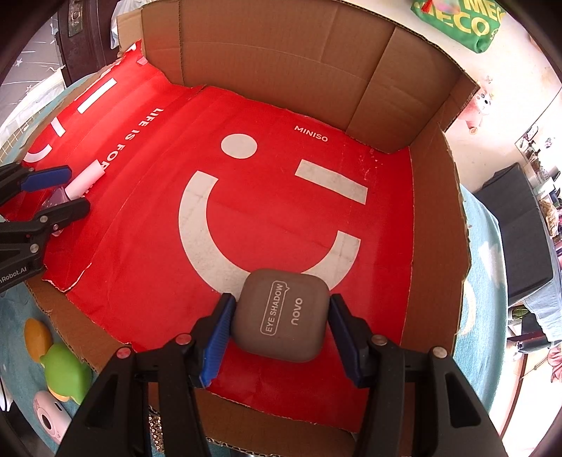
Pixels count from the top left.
Input: depth of pixel [245, 220]
I need it in cm. Tell me briefly.
Output: That's 14.7 cm.
Input: From where this photo was taken, how far away is pixel [161, 151], in cm? Tell me briefly.
Output: 15.4 cm or so.
Input: Find the depth of pixel [115, 247]. I need it in cm. Tell me briefly.
Output: Its depth is about 12.0 cm.
